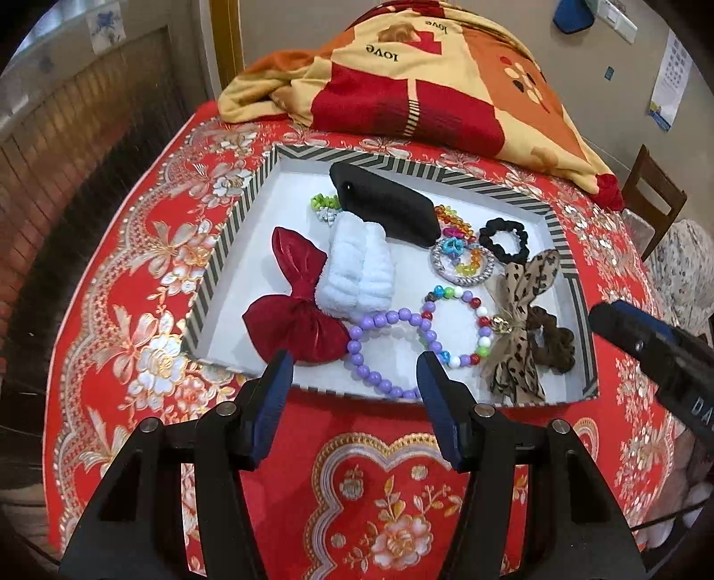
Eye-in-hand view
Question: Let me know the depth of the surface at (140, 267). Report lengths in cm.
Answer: 21.4 cm

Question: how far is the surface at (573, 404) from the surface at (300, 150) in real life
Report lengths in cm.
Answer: 37.6 cm

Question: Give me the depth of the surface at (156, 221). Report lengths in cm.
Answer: 24.1 cm

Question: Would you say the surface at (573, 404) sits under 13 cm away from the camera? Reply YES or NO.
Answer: NO

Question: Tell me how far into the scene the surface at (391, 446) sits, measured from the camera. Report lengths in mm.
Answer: 167 mm

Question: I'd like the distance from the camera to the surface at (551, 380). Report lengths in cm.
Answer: 19.4 cm

